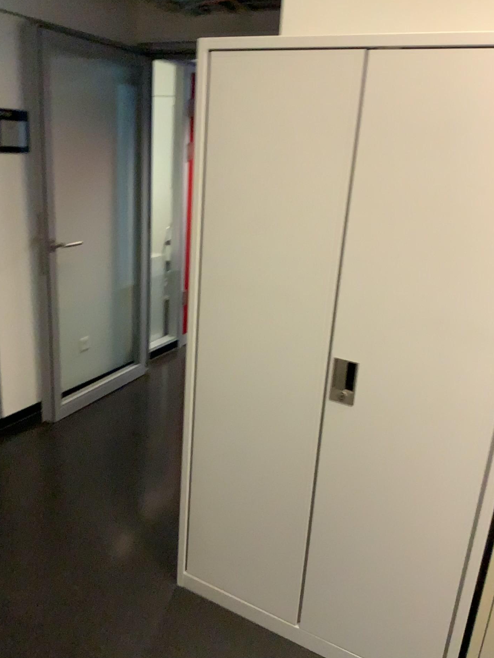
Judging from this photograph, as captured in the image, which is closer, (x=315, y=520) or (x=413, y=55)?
(x=413, y=55)

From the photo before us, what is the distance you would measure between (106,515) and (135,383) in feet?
4.68

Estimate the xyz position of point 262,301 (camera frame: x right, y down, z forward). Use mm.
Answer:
(48, -85, 1713)

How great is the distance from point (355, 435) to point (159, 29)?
2909 millimetres

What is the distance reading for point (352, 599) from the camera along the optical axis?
1.81 meters

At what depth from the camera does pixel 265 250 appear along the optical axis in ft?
5.47

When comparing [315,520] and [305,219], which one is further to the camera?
[315,520]

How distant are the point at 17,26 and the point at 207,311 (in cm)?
189

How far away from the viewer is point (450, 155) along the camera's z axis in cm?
134

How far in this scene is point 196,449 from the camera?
6.44ft

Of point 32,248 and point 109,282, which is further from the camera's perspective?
point 109,282

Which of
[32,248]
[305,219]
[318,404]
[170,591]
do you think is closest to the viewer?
[305,219]

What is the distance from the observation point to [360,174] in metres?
1.47

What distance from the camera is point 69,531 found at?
236cm

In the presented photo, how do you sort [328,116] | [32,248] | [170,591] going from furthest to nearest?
[32,248] → [170,591] → [328,116]

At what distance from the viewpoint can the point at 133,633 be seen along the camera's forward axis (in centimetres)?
191

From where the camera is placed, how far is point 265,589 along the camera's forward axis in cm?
199

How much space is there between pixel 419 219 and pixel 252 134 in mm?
532

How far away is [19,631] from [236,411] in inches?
40.5

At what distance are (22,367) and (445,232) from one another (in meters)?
2.58

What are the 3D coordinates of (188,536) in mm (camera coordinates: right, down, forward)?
(-219, 781, 2131)

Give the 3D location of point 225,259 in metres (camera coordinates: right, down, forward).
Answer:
(-0.07, -0.22, 1.74)

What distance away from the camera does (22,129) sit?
282 centimetres
